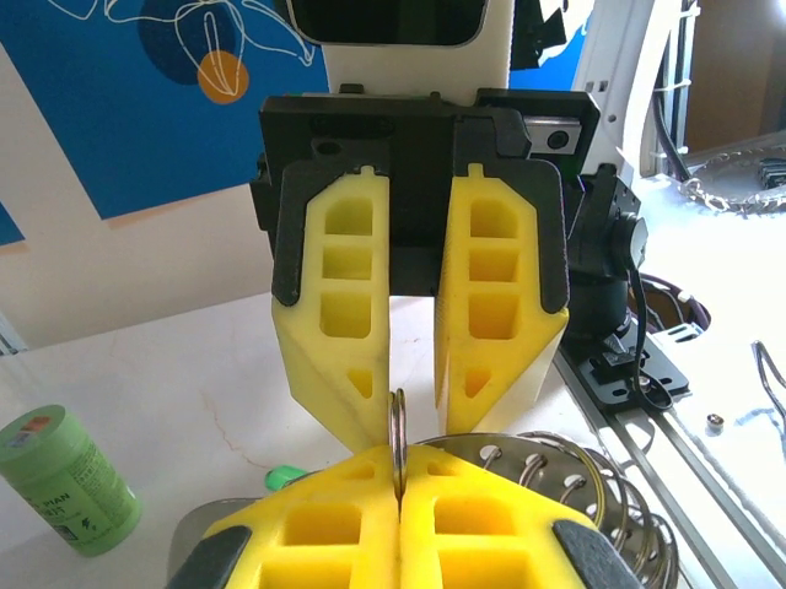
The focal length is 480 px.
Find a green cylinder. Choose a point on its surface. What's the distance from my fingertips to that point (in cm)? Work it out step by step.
Where the fingertips would meet: at (401, 473), depth ≈ 9.4 cm
Green cylinder: at (53, 465), depth ≈ 31.0 cm
Ahead = object depth − fingertip depth = 31.0 − 9.4 = 21.6 cm
Right of the fingertips ≈ -22.2 cm
Down from the fingertips ≈ 7.7 cm
Total distance = √(ahead² + right² + down²) = √(21.6² + (-22.2)² + 7.7²) = 31.9 cm
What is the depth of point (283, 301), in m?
0.101
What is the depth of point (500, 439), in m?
0.098
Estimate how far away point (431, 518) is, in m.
0.067
